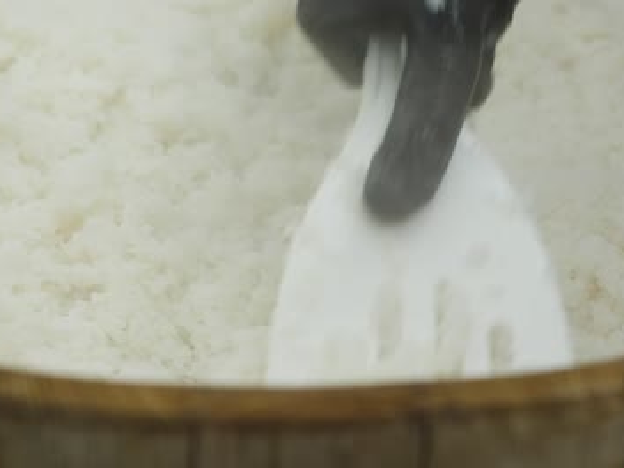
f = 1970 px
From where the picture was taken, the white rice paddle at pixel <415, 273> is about 0.70 m away.
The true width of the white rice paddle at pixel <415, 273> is 0.10 m.
